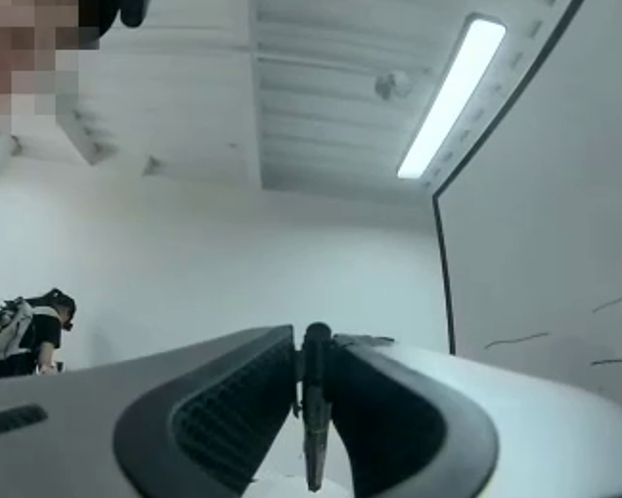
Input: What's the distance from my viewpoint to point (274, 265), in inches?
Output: 97 in
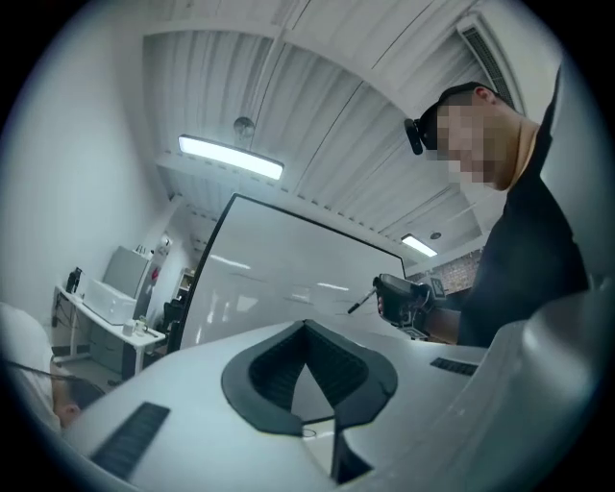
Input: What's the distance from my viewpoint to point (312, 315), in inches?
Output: 22 in
